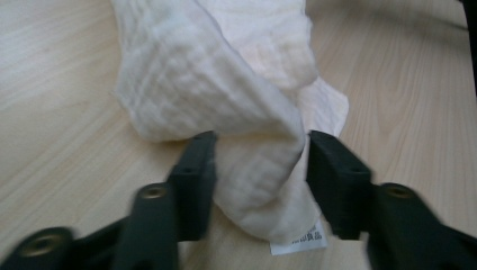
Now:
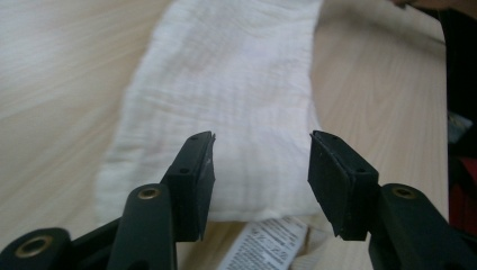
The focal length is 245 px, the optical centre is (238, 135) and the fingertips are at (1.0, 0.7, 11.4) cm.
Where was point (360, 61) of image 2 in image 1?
[361, 65]
